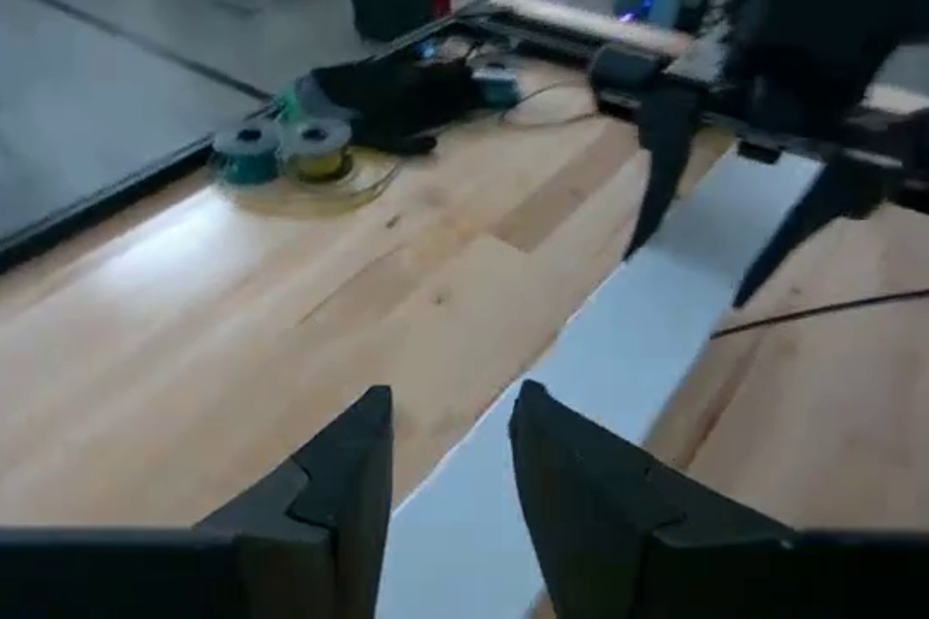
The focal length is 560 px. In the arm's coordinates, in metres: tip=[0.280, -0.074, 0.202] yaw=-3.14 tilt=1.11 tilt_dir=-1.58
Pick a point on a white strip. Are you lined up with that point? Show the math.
White strip: pixel (463, 573)
Spot straight below the gripper: (427, 566)
Error right in the image ~ 0.012 m
Error up in the image ~ -0.002 m
Image right, in the arm's axes = (cos(yaw), sin(yaw)) = (cos(-3.14), sin(-3.14)) = (-1.000, -0.002)
Image up, in the arm's axes = (-sin(yaw), cos(yaw)) = (0.002, -1.000)
Move = error right * image right + error up * image up = 0.012 * (-1.000, -0.002) + (-0.002) * (0.002, -1.000) = (-0.012, 0.002) m
Target = tip + move = (0.280, -0.074) + (-0.012, 0.002) = (0.268, -0.072) m
Distance to move = sqrt((-0.012)**2 + 0.002**2) = 0.012 m
Lined up (within 0.02 m)? 0.012 < 0.02, so yes
